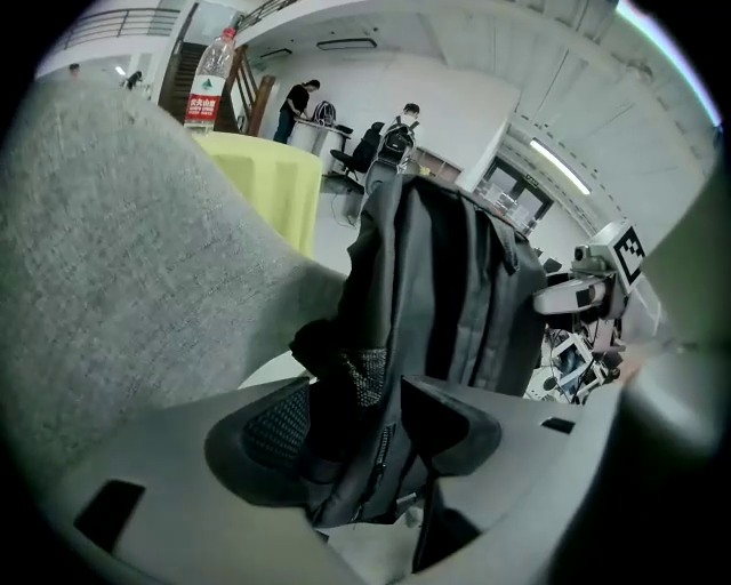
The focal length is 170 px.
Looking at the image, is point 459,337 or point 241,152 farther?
point 241,152

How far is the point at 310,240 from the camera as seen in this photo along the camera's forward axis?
22.33 inches

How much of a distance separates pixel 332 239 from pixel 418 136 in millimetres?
1953

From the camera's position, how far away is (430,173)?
1881 millimetres

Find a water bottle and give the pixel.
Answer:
(213, 79)

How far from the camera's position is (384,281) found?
0.279 feet

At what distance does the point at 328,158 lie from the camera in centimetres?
225.2

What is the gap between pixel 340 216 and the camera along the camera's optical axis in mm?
2159

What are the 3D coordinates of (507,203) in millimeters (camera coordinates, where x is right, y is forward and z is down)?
(3609, 3252, -2213)

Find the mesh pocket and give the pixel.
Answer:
(362, 377)

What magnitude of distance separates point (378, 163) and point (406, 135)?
0.416m

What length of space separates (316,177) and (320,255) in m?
1.026

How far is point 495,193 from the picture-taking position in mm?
3315

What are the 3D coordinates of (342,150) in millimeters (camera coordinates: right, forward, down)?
(-319, 2215, -2214)

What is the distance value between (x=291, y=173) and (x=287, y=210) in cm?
8.9

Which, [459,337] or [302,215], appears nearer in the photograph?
[459,337]

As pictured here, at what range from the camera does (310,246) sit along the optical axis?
58.5cm

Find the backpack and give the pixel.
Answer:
(457, 285)

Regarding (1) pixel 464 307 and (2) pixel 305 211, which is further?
(2) pixel 305 211

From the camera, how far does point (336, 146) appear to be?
213.2 centimetres
